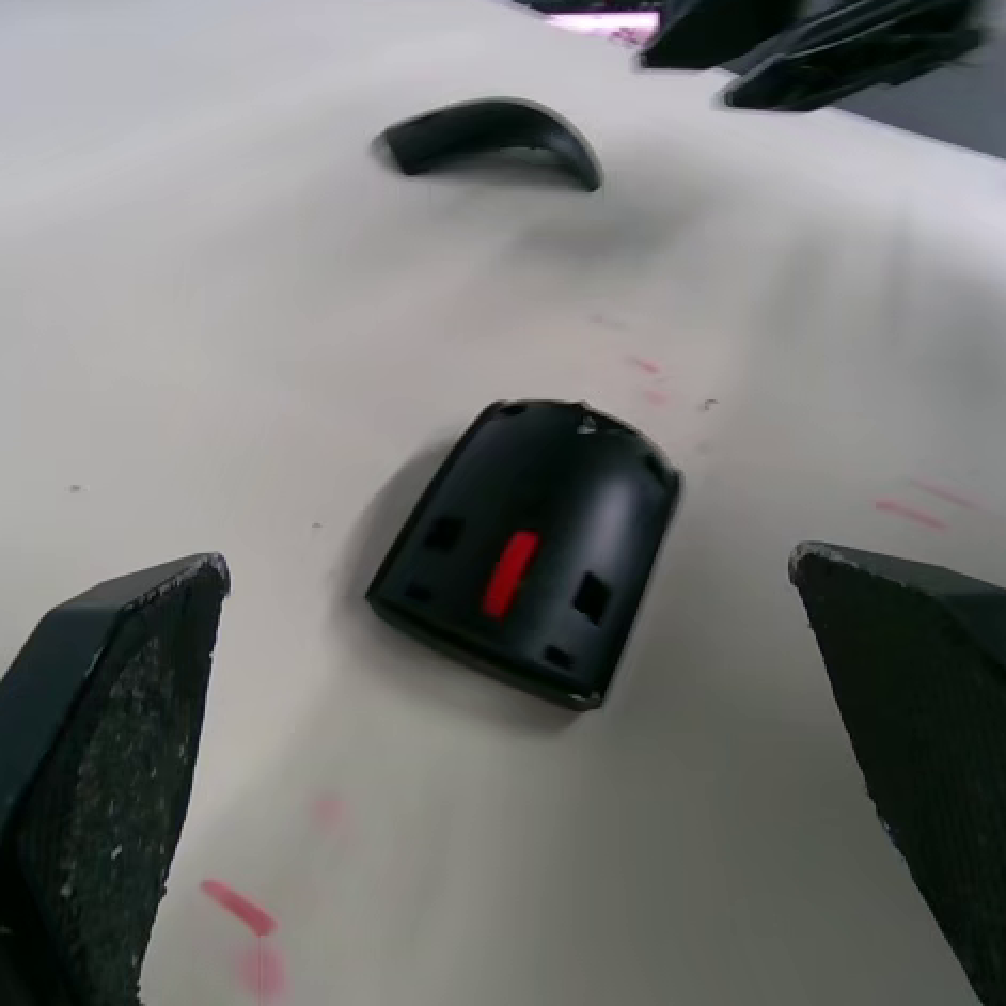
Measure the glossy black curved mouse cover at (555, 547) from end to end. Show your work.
Real span: about 5.6 cm
Edge pixels: (429, 487), (641, 589)
Apparent span = sqrt((641 - 429)^2 + (589 - 487)^2) = 235 px
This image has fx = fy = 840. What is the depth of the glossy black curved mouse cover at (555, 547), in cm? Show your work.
Depth = focal length * real span / apparent span = 840 * 5.6 / 235 = 20.0 cm
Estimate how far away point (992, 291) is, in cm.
41.2
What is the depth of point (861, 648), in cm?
8.7
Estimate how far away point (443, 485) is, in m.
0.208
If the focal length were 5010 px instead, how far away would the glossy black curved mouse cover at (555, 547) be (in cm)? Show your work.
Depth = focal length * real span / apparent span = 5010 * 5.6 / 235 = 119.4 cm
